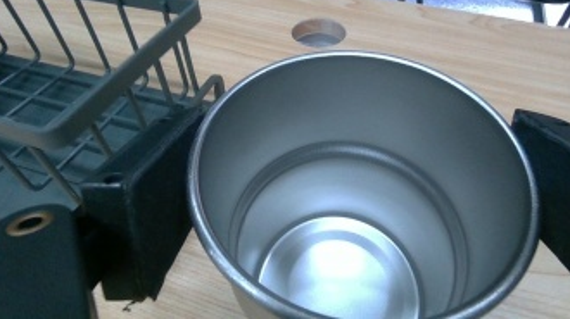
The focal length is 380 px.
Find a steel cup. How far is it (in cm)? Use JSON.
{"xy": [363, 190], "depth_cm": 12.9}
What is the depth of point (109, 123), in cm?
20.3
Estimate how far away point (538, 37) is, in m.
0.340
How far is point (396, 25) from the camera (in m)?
0.355
